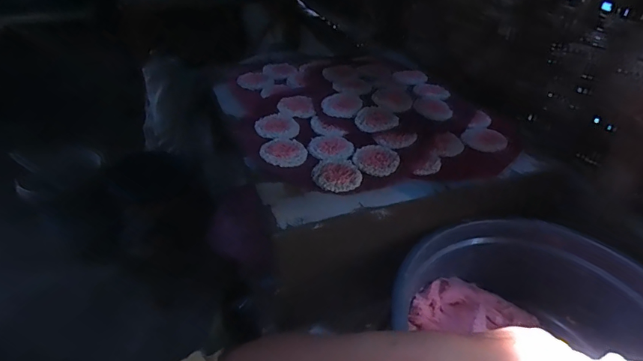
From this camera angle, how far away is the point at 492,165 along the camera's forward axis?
0.728 meters

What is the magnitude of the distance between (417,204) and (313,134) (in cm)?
24.0

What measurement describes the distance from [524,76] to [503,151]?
342 millimetres

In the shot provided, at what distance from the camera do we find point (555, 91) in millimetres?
949

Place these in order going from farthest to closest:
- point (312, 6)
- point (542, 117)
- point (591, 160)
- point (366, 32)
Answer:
point (312, 6)
point (366, 32)
point (542, 117)
point (591, 160)

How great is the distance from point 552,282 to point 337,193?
417mm

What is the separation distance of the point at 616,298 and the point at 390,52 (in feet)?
3.542

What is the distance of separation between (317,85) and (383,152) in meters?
0.262

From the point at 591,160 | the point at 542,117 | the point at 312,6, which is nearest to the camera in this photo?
the point at 591,160

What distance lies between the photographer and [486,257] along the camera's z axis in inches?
28.72

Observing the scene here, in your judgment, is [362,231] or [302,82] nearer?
[362,231]

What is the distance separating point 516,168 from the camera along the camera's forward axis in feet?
2.382

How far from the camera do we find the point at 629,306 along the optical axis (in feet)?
2.280

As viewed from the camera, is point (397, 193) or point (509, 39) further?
point (509, 39)

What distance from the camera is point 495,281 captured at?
74.2cm

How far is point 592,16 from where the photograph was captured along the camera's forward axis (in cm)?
81.8

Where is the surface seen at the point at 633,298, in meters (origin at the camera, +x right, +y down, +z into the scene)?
(0.517, 0.196, 0.694)

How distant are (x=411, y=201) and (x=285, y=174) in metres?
0.205

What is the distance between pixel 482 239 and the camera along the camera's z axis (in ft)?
2.360

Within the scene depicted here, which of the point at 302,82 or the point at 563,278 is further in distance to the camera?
the point at 302,82

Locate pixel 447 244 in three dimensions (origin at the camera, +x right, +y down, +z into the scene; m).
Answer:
(0.208, 0.106, 0.692)

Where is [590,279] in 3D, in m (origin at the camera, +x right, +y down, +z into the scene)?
(0.460, 0.170, 0.716)

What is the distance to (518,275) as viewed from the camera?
2.416ft
